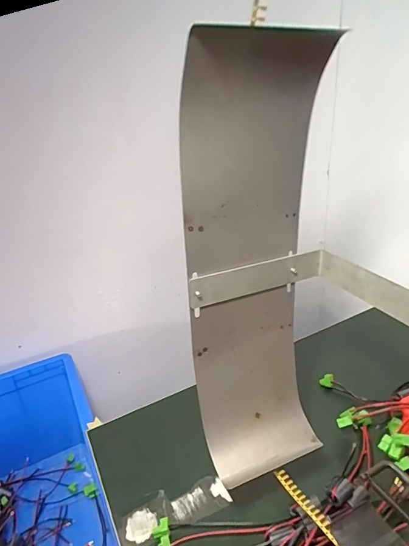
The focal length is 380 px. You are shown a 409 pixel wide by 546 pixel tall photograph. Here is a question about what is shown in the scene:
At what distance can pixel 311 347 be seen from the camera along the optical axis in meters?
0.654

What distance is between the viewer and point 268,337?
41.2cm

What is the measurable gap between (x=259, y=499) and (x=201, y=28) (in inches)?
18.24

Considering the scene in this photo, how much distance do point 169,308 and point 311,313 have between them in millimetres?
391

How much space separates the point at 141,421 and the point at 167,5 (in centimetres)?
50.0

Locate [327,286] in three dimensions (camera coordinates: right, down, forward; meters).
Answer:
(0.316, 0.035, 0.982)

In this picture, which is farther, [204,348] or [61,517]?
[61,517]

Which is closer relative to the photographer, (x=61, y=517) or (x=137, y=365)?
(x=61, y=517)

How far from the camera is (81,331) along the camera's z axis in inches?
31.34

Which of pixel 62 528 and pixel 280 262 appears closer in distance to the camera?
pixel 280 262

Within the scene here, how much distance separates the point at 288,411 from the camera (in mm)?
431

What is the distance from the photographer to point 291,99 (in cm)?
31.0

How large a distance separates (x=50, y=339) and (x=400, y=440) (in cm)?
63.7

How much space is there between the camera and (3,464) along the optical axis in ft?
2.478

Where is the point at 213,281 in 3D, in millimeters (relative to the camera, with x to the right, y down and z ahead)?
(9, 8, 353)

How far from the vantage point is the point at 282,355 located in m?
0.424

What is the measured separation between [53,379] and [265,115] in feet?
2.106

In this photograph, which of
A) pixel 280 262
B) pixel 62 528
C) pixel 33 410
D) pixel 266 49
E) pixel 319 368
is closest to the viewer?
pixel 266 49

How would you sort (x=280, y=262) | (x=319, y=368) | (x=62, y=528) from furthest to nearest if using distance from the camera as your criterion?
(x=62, y=528), (x=319, y=368), (x=280, y=262)

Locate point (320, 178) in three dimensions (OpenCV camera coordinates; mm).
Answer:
(276, -224, 909)

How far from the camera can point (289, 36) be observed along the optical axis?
273mm

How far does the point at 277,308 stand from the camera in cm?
40.2

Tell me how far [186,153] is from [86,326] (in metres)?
0.584
